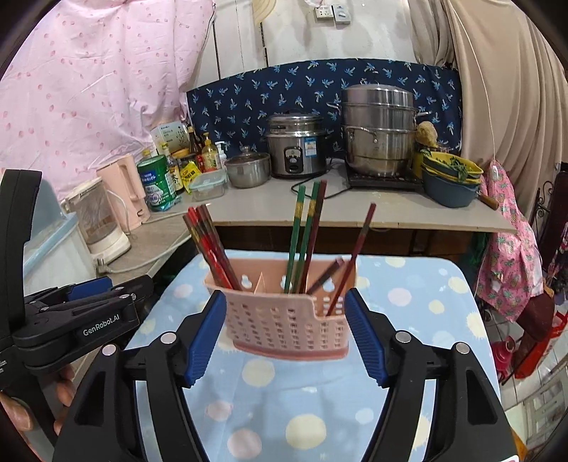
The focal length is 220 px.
distance from the green chopsticks at (305, 238) to the holder at (284, 320), in centimeters?
10.1
distance from the surface at (289, 383) to the surface at (446, 219), in centimeters?
59.6
distance from the surface at (338, 192) to the surface at (461, 301), in centimeters?
52.2
distance from the surface at (250, 326) to the surface at (379, 330), in centimeters?
23.0
Where along the depth axis is the holder at (284, 320), counting from the camera, in centimeters?
25.0
Range to the surface at (338, 192), in centimeters?
72.7
